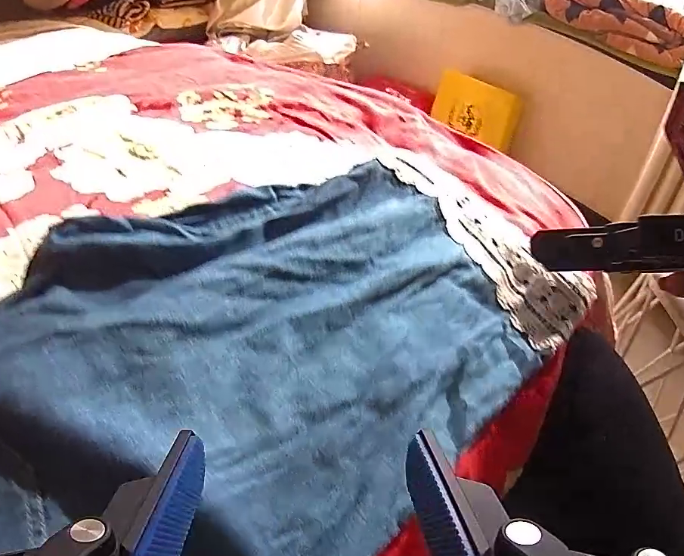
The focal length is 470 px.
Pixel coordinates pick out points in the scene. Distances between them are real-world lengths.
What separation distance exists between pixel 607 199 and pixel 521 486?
146.4 centimetres

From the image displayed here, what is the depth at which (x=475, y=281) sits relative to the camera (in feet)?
0.956

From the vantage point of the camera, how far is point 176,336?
17.7cm

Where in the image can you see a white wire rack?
(681, 392)

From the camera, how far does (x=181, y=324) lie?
179 mm

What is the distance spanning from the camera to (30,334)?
15.1cm

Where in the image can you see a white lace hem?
(521, 264)

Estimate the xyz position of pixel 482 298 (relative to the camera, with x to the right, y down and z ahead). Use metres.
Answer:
(0.089, 0.011, 0.284)

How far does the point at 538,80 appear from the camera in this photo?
1.423 m

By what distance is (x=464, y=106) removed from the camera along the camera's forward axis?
4.853 feet

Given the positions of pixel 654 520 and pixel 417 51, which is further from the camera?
pixel 417 51

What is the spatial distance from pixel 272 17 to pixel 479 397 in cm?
176.8

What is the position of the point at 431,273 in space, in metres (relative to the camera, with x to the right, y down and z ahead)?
(0.054, -0.003, 0.275)

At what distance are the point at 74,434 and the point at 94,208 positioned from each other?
0.678 feet

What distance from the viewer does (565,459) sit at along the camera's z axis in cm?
25.4

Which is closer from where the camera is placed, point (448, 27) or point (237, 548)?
point (237, 548)

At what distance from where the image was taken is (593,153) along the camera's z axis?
1.388m

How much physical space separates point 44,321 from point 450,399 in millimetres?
189

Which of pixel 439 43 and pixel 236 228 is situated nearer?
pixel 236 228
